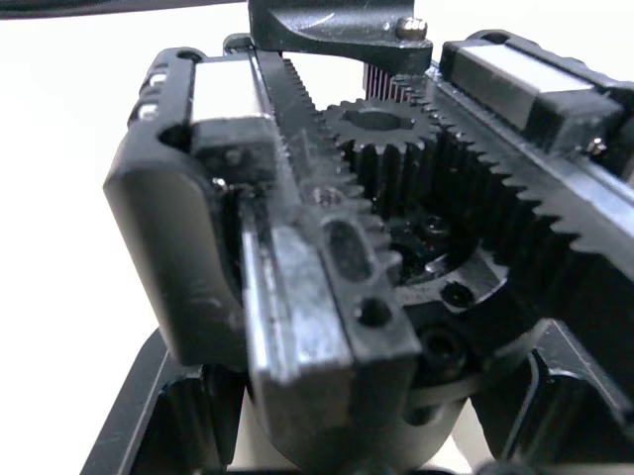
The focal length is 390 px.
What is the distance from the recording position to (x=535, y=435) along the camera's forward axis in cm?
6.4

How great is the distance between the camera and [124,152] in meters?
0.049

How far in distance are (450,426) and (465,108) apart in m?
0.056

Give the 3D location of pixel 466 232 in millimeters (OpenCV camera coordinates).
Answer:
(24, -1, 61)

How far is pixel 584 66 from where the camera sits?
6.1 centimetres

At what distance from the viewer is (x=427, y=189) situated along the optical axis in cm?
6.2

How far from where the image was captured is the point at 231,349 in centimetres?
5.4

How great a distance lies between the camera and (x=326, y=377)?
4.2cm

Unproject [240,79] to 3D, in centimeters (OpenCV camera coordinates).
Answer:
(-1.2, -2.5, 6.1)

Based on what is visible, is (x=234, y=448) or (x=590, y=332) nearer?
(x=590, y=332)

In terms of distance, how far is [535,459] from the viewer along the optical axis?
0.065m

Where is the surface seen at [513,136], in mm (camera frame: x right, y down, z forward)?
(30, -15, 58)

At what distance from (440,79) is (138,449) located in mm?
75

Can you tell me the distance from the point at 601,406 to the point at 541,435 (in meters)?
0.012

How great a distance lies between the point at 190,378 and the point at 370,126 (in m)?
0.050

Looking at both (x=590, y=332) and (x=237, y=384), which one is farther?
(x=237, y=384)

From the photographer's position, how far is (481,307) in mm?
55

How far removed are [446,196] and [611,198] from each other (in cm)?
2.2

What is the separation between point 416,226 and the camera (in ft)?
0.208
